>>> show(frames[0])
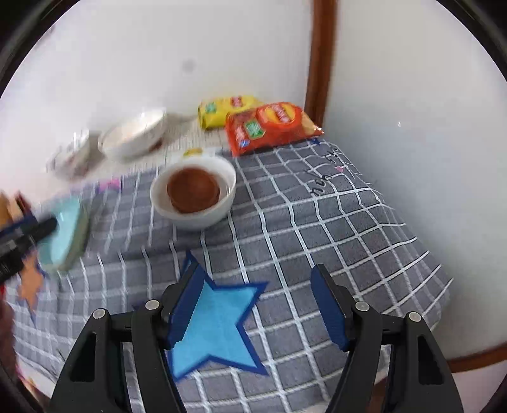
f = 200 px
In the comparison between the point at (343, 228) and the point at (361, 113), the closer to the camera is the point at (343, 228).
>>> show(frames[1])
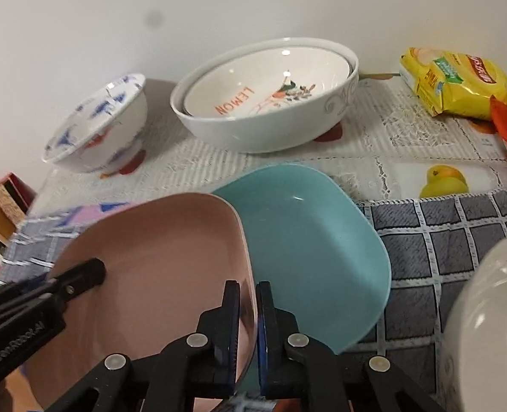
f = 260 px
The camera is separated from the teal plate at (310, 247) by 7.1 inches.
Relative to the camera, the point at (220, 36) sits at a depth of 12.1 inches.
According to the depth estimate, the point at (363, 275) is 5.7 inches from the camera.
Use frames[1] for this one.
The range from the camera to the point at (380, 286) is 5.0 inches.
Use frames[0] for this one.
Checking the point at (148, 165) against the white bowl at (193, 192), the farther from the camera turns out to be the point at (148, 165).
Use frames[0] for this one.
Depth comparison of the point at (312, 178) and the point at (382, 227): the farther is the point at (312, 178).
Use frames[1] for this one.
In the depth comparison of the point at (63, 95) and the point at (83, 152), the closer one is the point at (83, 152).
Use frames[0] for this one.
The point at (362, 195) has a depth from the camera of 11.9 inches.
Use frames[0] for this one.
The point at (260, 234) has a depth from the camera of 10.4 inches.
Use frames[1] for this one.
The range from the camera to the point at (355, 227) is 6.2 inches.
